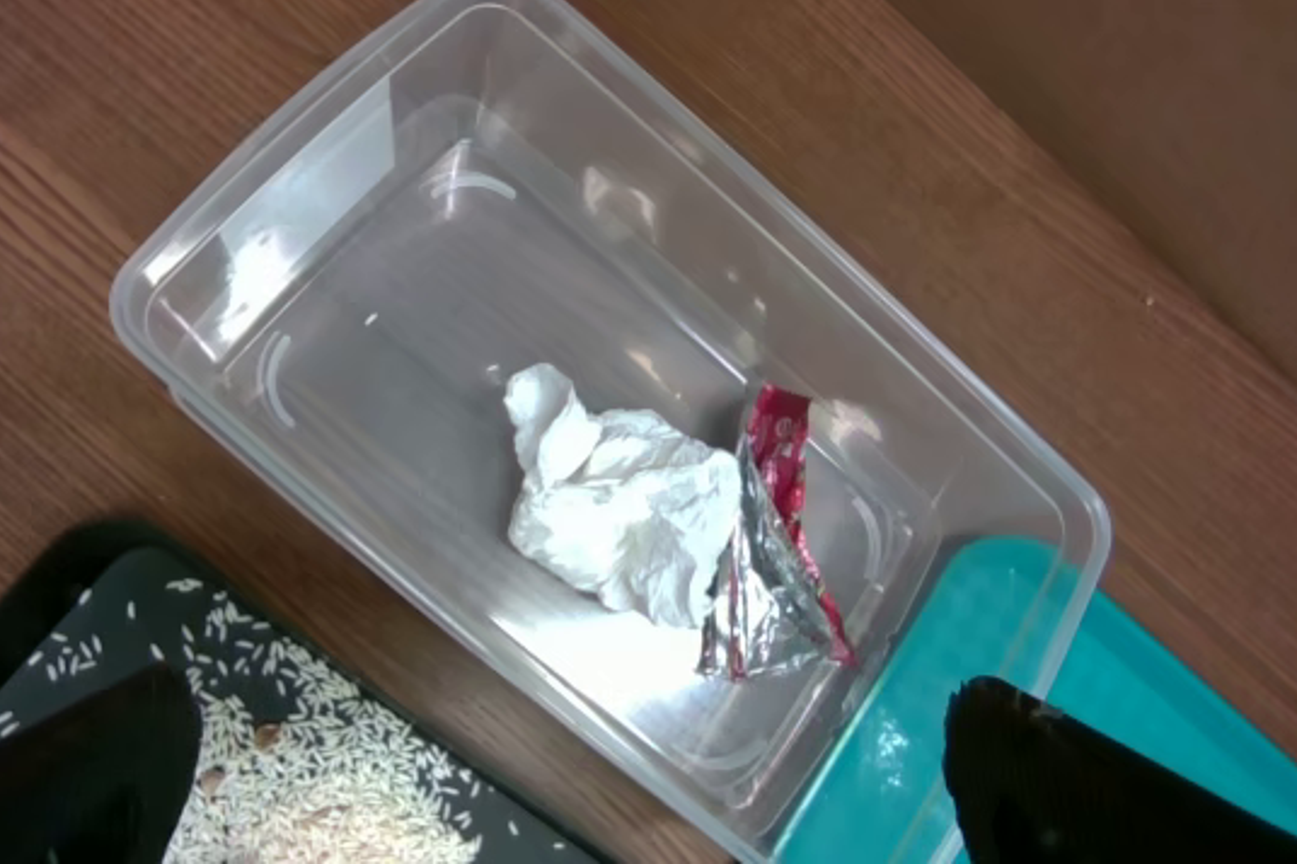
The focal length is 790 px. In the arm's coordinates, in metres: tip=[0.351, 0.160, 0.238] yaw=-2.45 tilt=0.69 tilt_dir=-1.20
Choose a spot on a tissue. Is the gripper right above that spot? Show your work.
Tissue: at (630, 490)
Spot straight below the gripper: (422, 620)
Gap right in the picture ≈ 0.076 m
Gap up in the picture ≈ 0.053 m
Picture right, in the arm's axes = (cos(yaw), sin(yaw)) = (cos(-2.45), sin(-2.45)) = (-0.770, -0.638)
Picture up, in the arm's axes = (-sin(yaw), cos(yaw)) = (0.638, -0.770)
Move = gap right · picture right + gap up · picture up = 0.076 · (-0.770, -0.638) + 0.053 · (0.638, -0.770) = (-0.025, -0.089) m
New position = tip + move = (0.351, 0.160) + (-0.025, -0.089) = (0.326, 0.071) m
Distance to move = √((-0.025)² + (-0.089)²) = 0.092 m
Lined up (within 0.02 m)? 0.092 ≥ 0.02, so no
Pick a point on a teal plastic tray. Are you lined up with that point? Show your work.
Teal plastic tray: at (877, 814)
Spot straight below the gripper: (422, 620)
Gap right in the picture ≈ 0.208 m
Gap up in the picture ≈ -0.087 m
Picture right, in the arm's axes = (cos(yaw), sin(yaw)) = (cos(-2.45), sin(-2.45)) = (-0.770, -0.638)
Picture up, in the arm's axes = (-sin(yaw), cos(yaw)) = (0.638, -0.770)
Move = gap right · picture right + gap up · picture up = 0.208 · (-0.770, -0.638) + (-0.087) · (0.638, -0.770) = (-0.216, -0.066) m
New position = tip + move = (0.351, 0.160) + (-0.216, -0.066) = (0.135, 0.094) m
Distance to move = √((-0.216)² + (-0.066)²) = 0.226 m
Lined up (within 0.02 m)? 0.226 ≥ 0.02, so no
